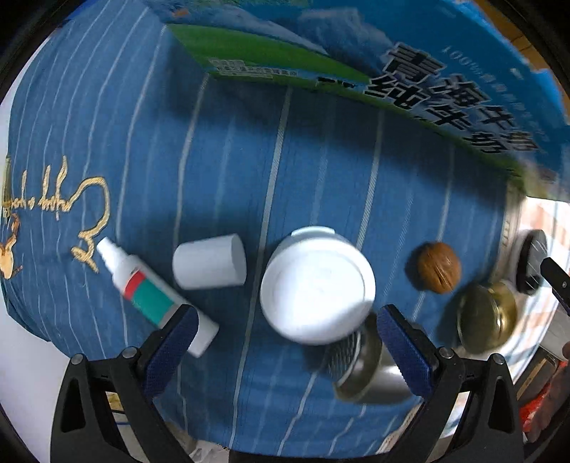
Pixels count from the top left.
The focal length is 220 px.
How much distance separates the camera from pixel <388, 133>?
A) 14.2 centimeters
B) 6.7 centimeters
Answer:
A
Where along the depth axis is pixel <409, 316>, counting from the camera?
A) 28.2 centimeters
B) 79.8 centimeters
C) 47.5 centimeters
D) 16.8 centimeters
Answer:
D
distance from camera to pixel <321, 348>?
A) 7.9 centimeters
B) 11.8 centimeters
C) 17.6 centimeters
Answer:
C
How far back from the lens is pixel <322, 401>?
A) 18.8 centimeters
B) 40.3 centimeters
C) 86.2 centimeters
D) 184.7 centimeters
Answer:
A
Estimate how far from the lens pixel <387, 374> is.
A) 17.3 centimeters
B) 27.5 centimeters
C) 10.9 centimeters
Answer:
C
